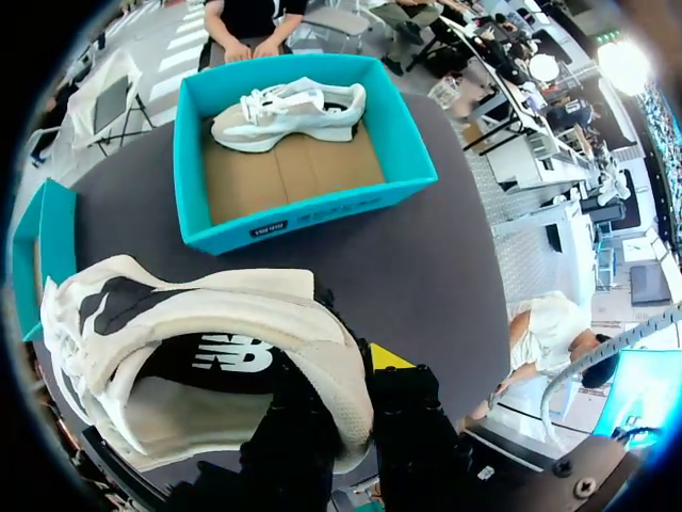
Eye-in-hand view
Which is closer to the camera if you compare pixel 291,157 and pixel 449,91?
Pixel 291,157.
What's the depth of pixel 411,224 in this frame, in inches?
Somewhere near 18.4 inches.
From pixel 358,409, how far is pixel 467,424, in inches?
roughly 82.3 inches
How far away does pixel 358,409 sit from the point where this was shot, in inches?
2.6 inches from the camera.
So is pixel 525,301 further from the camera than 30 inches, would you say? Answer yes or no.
Yes
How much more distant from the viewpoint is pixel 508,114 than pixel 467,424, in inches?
Around 9.3 inches, I think.
